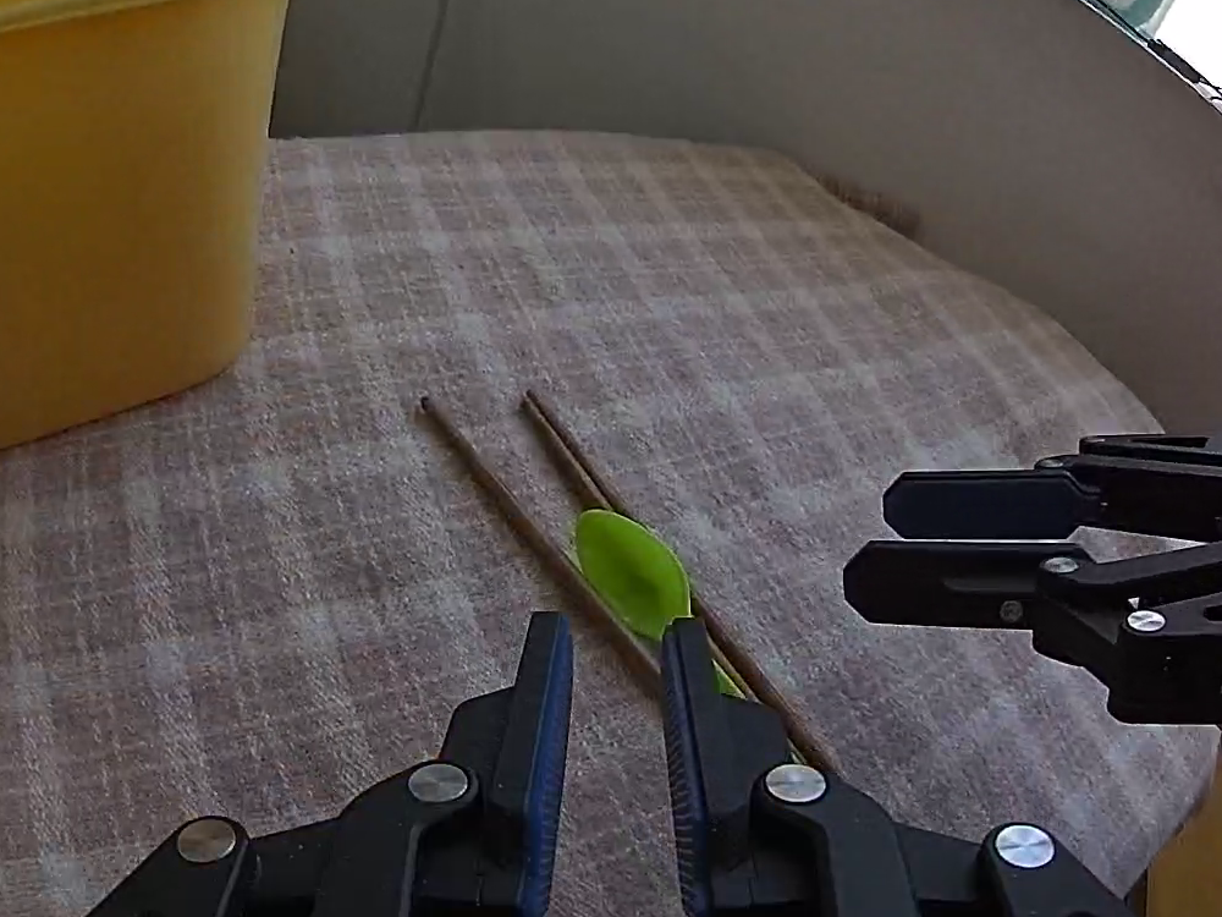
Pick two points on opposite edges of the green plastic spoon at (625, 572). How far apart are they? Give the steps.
Actual size ≈ 2.3 cm
Opposite edges: (599, 595), (661, 541)
Size in the image = √((661 - 599)² + (595 - 541)²) = 82 px
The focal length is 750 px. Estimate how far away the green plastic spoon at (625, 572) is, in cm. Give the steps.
Distance = focal length × actual size / size in the image = 750 × 2.3 / 82 = 21.0 cm
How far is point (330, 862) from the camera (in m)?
0.063
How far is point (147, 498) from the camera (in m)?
0.178
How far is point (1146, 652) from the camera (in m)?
0.097
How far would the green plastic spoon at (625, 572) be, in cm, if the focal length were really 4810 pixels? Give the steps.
Distance = focal length × actual size / size in the image = 4810 × 2.3 / 82 = 134.9 cm
